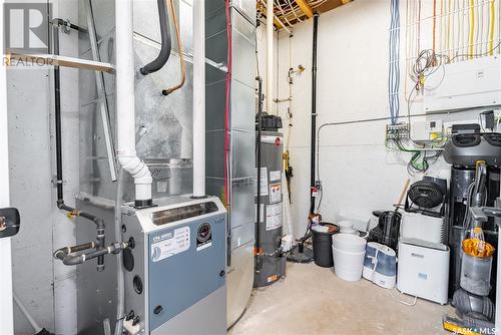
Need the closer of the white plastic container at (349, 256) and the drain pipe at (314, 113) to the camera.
The white plastic container

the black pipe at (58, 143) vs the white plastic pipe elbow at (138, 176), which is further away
The black pipe

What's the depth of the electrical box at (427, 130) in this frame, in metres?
2.306 metres

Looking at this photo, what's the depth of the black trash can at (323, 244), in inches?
97.4 inches

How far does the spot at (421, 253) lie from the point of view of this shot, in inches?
77.8 inches

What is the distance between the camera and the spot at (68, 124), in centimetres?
154.4 centimetres

